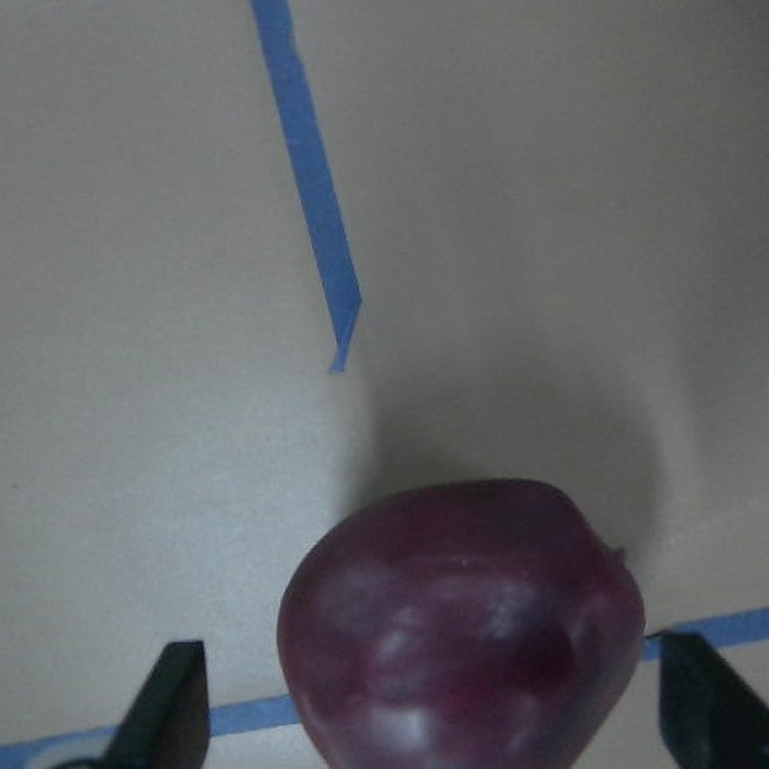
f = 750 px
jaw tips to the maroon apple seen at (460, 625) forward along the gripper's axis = 6 mm
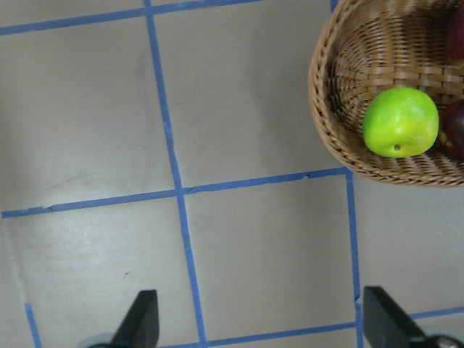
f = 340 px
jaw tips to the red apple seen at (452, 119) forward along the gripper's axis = 267 mm
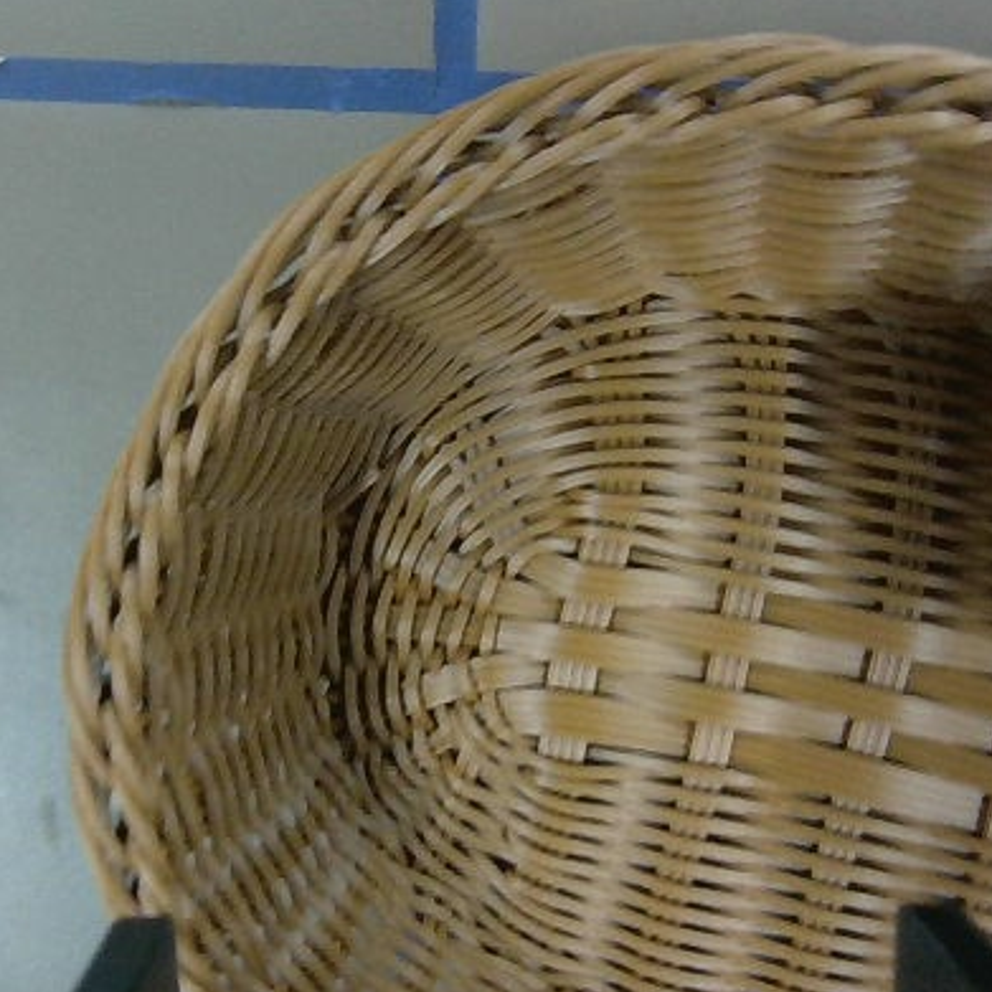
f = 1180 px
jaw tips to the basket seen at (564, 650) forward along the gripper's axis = 106 mm
